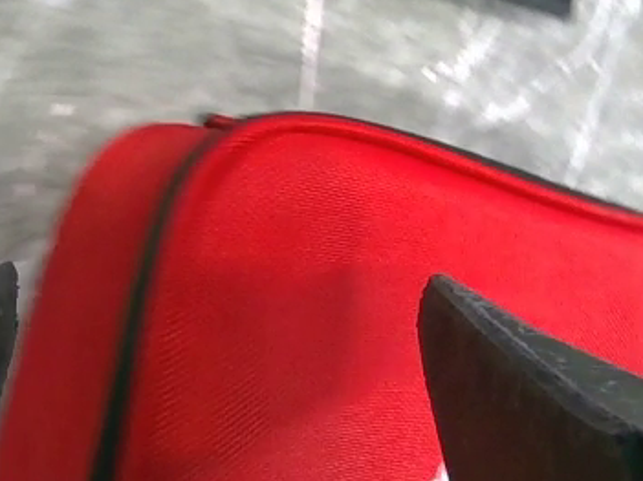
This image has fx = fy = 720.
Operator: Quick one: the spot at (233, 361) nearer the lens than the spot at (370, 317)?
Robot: Yes.
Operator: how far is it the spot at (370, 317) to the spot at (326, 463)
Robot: Roughly 39 mm.
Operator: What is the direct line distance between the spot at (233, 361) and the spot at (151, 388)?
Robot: Roughly 21 mm.
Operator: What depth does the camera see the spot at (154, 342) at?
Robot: Roughly 151 mm.
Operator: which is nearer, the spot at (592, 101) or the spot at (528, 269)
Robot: The spot at (528, 269).
